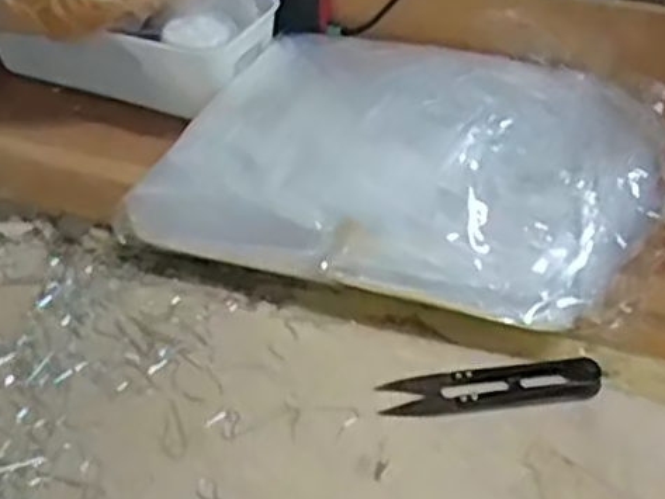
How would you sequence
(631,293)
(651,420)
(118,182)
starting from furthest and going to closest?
(118,182)
(631,293)
(651,420)

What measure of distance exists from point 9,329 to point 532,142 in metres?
0.285

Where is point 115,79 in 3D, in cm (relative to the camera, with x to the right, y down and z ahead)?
(-14.3, -11.3, 63.1)

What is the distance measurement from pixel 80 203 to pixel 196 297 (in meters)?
0.111

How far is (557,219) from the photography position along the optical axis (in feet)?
1.510

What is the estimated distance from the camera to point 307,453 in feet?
1.413

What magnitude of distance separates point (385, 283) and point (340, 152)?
0.249ft

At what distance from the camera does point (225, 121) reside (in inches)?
21.03

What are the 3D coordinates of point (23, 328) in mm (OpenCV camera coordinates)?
(-154, 39, 494)

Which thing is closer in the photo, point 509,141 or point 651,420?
point 651,420

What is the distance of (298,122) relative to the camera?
1.710 ft

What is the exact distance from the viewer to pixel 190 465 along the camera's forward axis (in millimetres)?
430

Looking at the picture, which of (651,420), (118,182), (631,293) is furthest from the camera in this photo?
(118,182)

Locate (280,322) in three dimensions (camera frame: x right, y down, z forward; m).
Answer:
(-0.026, 0.037, 0.489)

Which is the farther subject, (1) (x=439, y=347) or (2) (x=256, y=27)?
(2) (x=256, y=27)

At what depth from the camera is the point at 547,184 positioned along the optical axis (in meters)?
0.473

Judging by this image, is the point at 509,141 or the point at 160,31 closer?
the point at 509,141

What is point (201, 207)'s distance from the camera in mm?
513

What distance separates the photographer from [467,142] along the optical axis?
49.0 cm

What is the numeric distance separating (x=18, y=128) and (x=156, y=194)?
15.2cm

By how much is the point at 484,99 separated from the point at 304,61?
120mm

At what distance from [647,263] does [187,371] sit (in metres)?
0.245

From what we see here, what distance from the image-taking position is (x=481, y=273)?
458 mm
